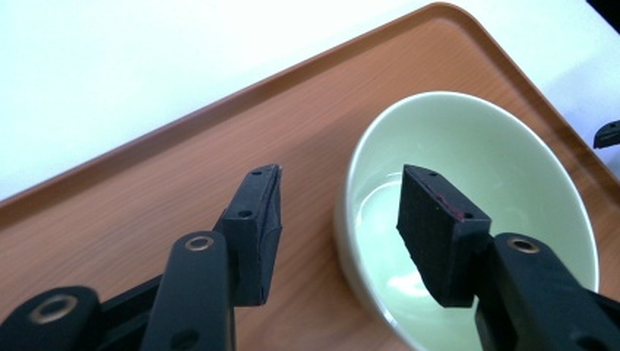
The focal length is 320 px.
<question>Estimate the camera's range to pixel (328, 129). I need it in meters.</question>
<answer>Around 0.205 m</answer>
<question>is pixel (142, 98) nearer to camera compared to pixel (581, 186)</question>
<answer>Yes</answer>
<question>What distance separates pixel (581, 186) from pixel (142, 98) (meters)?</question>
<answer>Around 0.324 m</answer>
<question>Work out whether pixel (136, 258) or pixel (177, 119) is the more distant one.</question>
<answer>Pixel (177, 119)</answer>
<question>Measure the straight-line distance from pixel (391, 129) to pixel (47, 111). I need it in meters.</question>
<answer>Around 0.176 m</answer>
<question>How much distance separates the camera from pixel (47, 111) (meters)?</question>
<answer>Around 0.162 m</answer>
